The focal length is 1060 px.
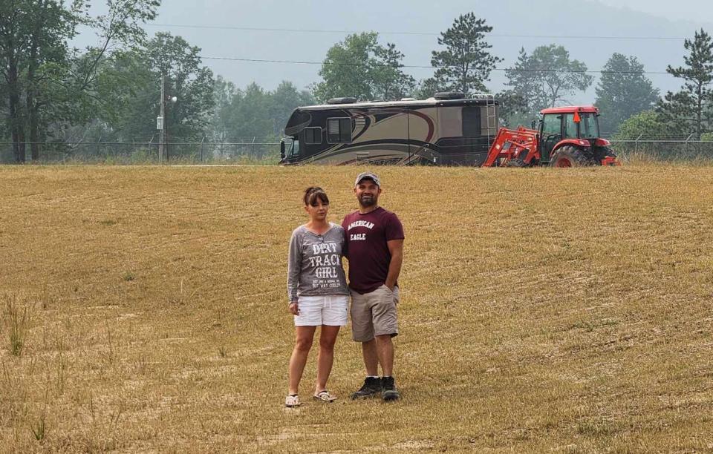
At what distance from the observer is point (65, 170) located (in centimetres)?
3450

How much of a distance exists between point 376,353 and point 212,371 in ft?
8.77

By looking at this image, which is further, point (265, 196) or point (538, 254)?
point (265, 196)

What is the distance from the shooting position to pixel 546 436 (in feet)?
25.3

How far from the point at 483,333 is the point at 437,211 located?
1008cm

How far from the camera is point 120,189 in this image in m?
29.6

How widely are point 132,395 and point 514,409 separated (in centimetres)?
369

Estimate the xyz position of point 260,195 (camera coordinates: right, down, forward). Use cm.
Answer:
(-245, -80, 2711)

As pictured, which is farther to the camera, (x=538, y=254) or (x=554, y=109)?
(x=554, y=109)

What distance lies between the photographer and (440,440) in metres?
7.79

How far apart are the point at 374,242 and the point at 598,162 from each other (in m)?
25.6

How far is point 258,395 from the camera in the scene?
32.7 feet

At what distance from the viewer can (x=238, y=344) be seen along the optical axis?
1347cm

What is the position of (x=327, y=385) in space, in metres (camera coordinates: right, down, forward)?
(-0.28, 1.53, 10.29)

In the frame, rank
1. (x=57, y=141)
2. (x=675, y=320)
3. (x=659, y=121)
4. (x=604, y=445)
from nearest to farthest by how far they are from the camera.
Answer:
(x=604, y=445) → (x=675, y=320) → (x=57, y=141) → (x=659, y=121)

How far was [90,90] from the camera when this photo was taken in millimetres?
64938

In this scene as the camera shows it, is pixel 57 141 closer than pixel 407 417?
No

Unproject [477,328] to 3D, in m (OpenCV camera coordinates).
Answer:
(1.47, 1.24, 12.98)

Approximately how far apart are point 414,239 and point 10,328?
775 cm

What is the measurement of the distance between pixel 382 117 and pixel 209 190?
12403mm

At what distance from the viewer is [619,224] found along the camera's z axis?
18.2m

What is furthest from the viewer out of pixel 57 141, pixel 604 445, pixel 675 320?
pixel 57 141

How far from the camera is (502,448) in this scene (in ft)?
24.5
